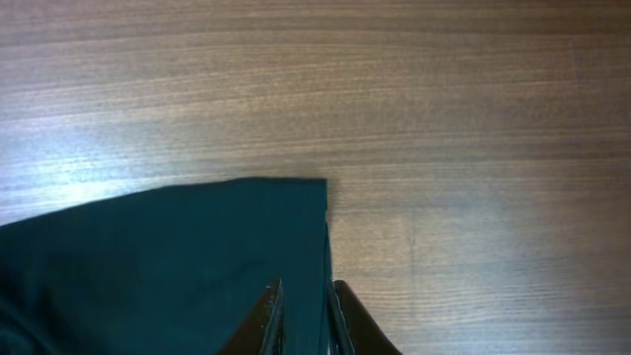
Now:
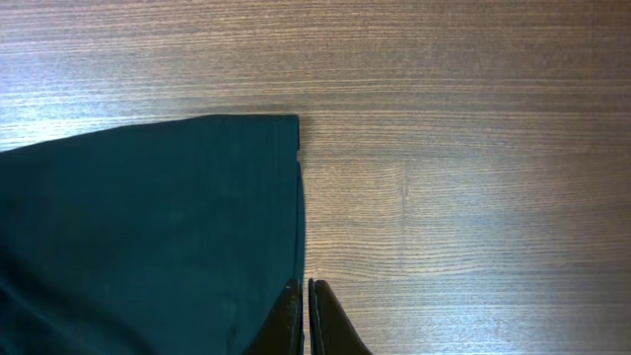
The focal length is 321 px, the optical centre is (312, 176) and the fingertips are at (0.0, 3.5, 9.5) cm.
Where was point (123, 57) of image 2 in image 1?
[148, 125]
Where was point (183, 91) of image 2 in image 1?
[201, 153]
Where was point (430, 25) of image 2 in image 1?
[426, 85]
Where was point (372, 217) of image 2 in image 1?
[382, 267]
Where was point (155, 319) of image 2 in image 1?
out of view
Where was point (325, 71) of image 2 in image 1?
[331, 130]
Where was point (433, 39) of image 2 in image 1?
[429, 98]
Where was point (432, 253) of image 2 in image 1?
[443, 302]
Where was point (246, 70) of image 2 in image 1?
[258, 132]
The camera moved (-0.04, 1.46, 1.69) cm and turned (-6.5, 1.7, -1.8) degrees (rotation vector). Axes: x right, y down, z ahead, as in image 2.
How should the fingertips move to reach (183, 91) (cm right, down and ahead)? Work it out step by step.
Match in image 1: (201, 153)
Lens distortion: small
Without the rotation = (201, 153) rotated by (6.5, -1.7, 1.8) degrees = (190, 112)
Parallax in y = 112 − 91 = 21 px
Pixels from centre = 112 − 176 = -64 px
Depth = (focal length × move down − pixels from centre × move ahead) ÷ parallax = (321 × 1.46 − (-64) × 1.69) ÷ 21 = (468.66 − (-108.16)) ÷ 21 = 576.82 ÷ 21 = 27.5 cm
Right of the camera = (x − centre x) × depth ÷ focal length = (183 − 312) × 27.5 ÷ 321 = -11.1 cm
Down from the camera = (y − centre y) × depth ÷ focal length = (91 − 176) × 27.5 ÷ 321 = -7.3 cm
From the fingertips = (right, down, depth) − fingertips = (-11.1, -7.3, 27.5) − (0.0, 3.5, 9.5) = (-11.1, -10.8, 18.0) cm
Would the fingertips close on that exact spot? no
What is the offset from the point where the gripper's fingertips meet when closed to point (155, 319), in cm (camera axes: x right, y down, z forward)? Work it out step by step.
Match in image 1: out of view, so can't triangulate
Depth ≈ 27.1 cm
Right of the camera ≈ -13.4 cm
Down from the camera ≈ 12.2 cm
From the fingertips = (right, down, depth) − fingertips = (-13.4, 12.2, 27.1) − (0.0, 3.5, 9.5) = (-13.4, 8.7, 17.6) cm
Would the fingertips close on that exact spot? no
